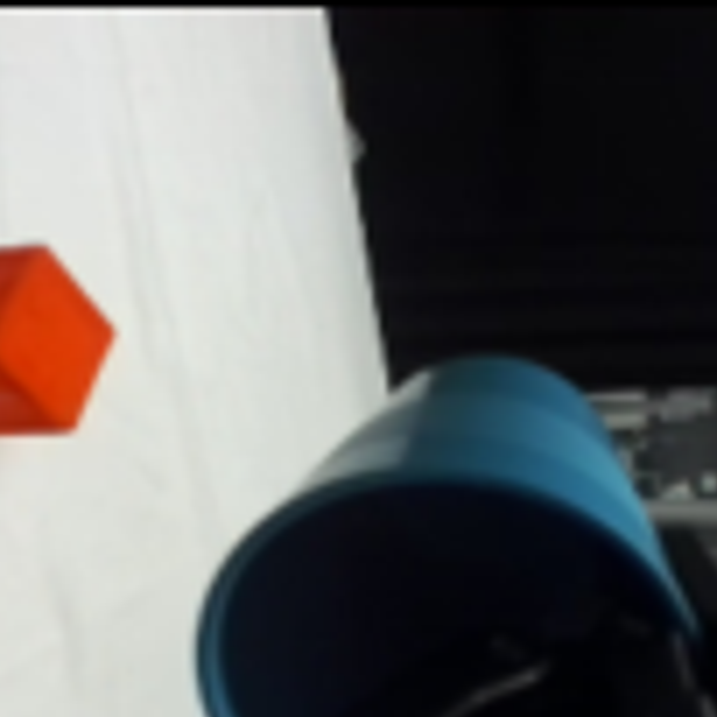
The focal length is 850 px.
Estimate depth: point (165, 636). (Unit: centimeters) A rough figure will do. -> Somewhere near 49 centimeters.
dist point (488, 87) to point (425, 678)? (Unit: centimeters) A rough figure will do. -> Close to 151 centimeters.
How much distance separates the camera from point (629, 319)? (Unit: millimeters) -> Approximately 1570 millimeters.
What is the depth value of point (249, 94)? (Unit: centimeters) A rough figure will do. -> Estimated at 64 centimeters.
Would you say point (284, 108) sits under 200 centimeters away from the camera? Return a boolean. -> true
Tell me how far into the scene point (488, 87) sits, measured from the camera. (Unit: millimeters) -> Looks like 1509 millimeters.
